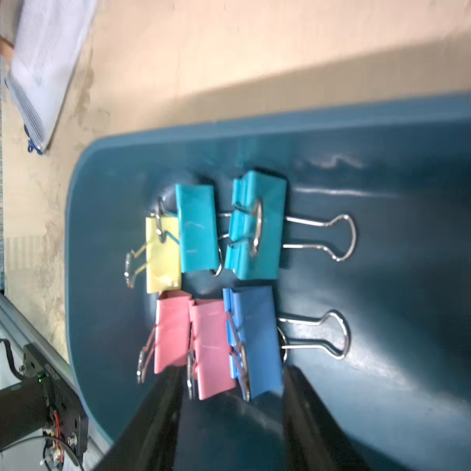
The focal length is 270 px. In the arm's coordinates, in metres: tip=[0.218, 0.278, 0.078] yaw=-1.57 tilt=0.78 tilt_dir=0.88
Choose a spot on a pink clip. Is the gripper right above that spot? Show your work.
Pink clip: at (210, 345)
Going straight down, the gripper lands at: (303, 332)
Offset right in the image ≈ -0.050 m
Offset up in the image ≈ -0.013 m
Image right, in the arm's axes = (cos(yaw), sin(yaw)) = (cos(-1.57), sin(-1.57)) = (0.001, -1.000)
Image up, in the arm's axes = (-sin(yaw), cos(yaw)) = (1.000, 0.001)
Move = offset right * image right + offset up * image up = -0.050 * (0.001, -1.000) + (-0.013) * (1.000, 0.001) = (-0.013, 0.050) m
New position = tip + move = (0.218, 0.278) + (-0.013, 0.050) = (0.205, 0.328) m
Distance to move = sqrt((-0.013)^2 + 0.050^2) = 0.052 m
Lined up (within 0.02 m)? 0.052 >= 0.02, so no
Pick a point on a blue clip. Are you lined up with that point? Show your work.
Blue clip: at (250, 305)
Going straight down, the gripper lands at: (303, 332)
Offset right in the image ≈ -0.023 m
Offset up in the image ≈ 0.014 m
Image right, in the arm's axes = (cos(yaw), sin(yaw)) = (cos(-1.57), sin(-1.57)) = (0.001, -1.000)
Image up, in the arm's axes = (-sin(yaw), cos(yaw)) = (1.000, 0.001)
Move = offset right * image right + offset up * image up = -0.023 * (0.001, -1.000) + 0.014 * (1.000, 0.001) = (0.014, 0.023) m
New position = tip + move = (0.218, 0.278) + (0.014, 0.023) = (0.232, 0.301) m
Distance to move = sqrt(0.014^2 + 0.023^2) = 0.027 m
Lined up (within 0.02 m)? 0.027 >= 0.02, so no
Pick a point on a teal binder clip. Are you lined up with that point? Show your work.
Teal binder clip: at (255, 231)
Going straight down, the gripper lands at: (303, 332)
Offset right in the image ≈ -0.016 m
Offset up in the image ≈ 0.051 m
Image right, in the arm's axes = (cos(yaw), sin(yaw)) = (cos(-1.57), sin(-1.57)) = (0.001, -1.000)
Image up, in the arm's axes = (-sin(yaw), cos(yaw)) = (1.000, 0.001)
Move = offset right * image right + offset up * image up = -0.016 * (0.001, -1.000) + 0.051 * (1.000, 0.001) = (0.051, 0.016) m
New position = tip + move = (0.218, 0.278) + (0.051, 0.016) = (0.269, 0.294) m
Distance to move = sqrt(0.051^2 + 0.016^2) = 0.053 m
Lined up (within 0.02 m)? 0.053 >= 0.02, so no
